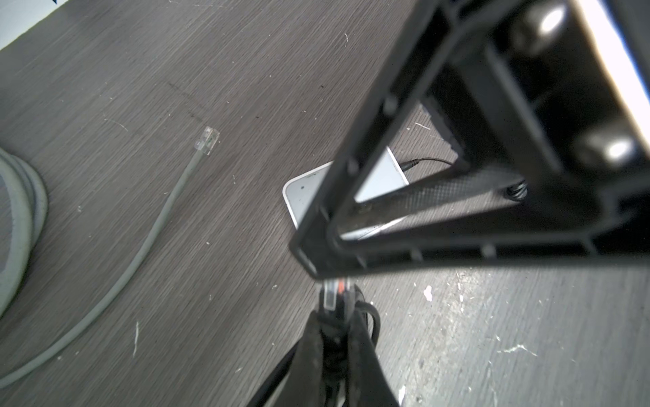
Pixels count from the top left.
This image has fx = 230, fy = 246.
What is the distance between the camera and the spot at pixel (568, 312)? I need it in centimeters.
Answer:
around 19 cm
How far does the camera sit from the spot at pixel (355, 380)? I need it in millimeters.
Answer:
around 61 mm
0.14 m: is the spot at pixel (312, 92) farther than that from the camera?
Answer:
yes
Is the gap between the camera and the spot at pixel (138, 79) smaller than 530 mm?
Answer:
yes
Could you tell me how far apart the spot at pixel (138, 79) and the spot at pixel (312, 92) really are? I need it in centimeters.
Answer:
around 19 cm
